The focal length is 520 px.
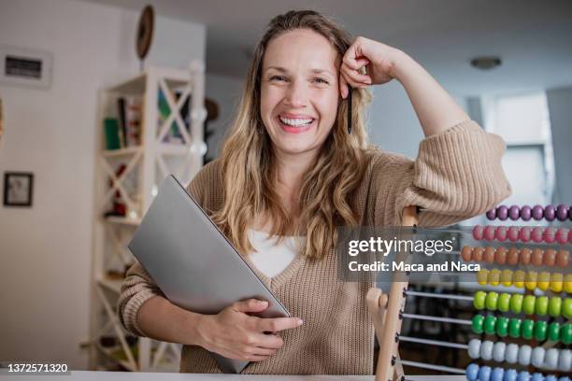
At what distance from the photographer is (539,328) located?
2.41ft

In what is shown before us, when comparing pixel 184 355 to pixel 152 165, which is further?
pixel 152 165

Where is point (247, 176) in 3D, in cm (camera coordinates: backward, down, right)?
(-123, -3, -9)

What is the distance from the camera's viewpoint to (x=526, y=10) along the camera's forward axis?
3.86 m

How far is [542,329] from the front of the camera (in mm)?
731

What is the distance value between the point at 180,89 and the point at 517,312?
2.81 m

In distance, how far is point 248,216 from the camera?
3.81ft

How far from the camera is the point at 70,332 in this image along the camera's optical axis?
3.54 meters

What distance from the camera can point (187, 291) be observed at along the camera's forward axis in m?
1.01

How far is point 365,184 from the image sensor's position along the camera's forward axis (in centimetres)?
109

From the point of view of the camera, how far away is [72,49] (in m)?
3.61

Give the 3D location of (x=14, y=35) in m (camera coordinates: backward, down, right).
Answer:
(-3.43, -1.03, -1.81)

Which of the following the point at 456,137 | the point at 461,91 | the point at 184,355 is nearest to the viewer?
the point at 456,137

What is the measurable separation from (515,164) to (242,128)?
256 inches

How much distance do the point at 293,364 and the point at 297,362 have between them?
1 centimetres

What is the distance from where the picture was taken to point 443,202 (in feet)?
2.72

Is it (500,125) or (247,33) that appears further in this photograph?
(500,125)

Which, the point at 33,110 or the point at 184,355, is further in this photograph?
the point at 33,110

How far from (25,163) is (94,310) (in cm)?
110

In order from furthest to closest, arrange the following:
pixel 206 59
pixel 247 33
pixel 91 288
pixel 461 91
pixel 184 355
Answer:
pixel 461 91 > pixel 206 59 > pixel 247 33 > pixel 91 288 > pixel 184 355

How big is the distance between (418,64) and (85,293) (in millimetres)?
3291

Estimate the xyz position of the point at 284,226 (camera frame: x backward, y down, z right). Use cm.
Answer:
(-115, 8, 0)

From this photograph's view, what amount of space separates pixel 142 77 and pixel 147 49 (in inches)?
19.4
